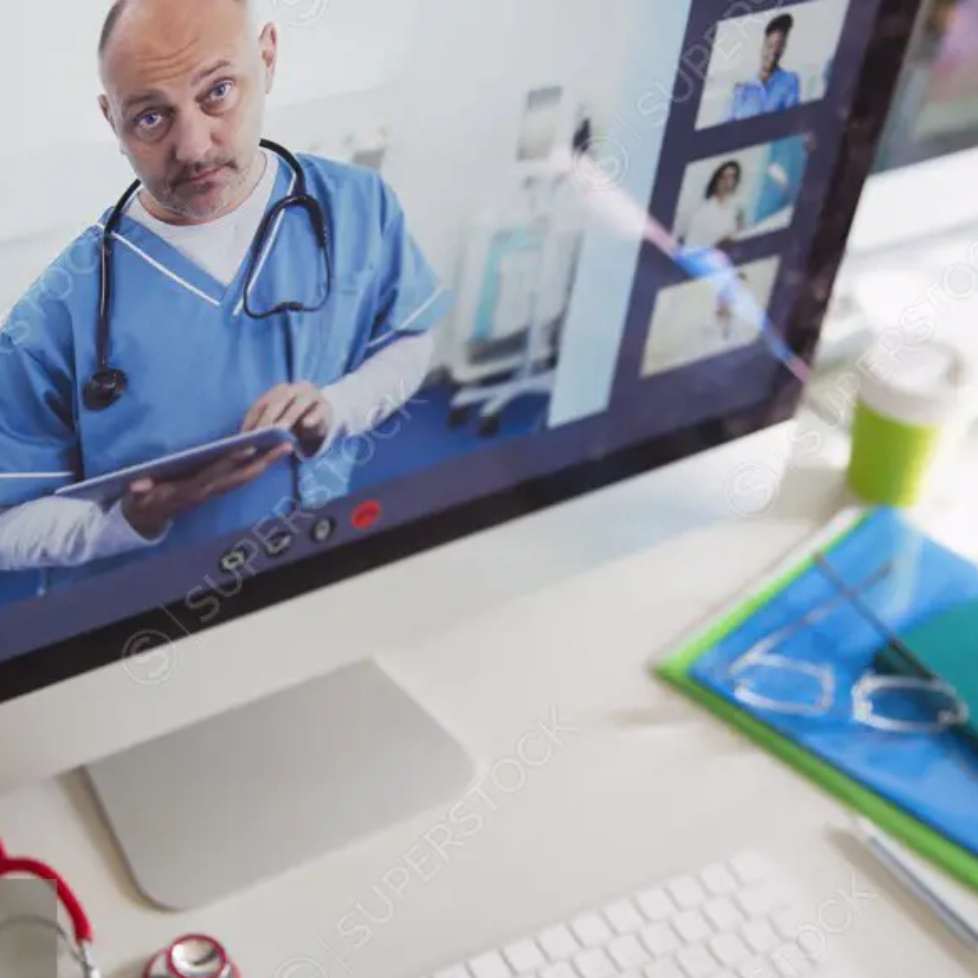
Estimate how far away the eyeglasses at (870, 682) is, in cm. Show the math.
Edges: (734, 694), (960, 696)
Actual span ≈ 12.3 cm
Span in the image = √((960 - 734)² + (696 - 694)²) = 226 px
Focal length ≈ 1520 px
Depth = focal length × actual span / span in the image = 1520 × 12.3 / 226 = 82.7 cm
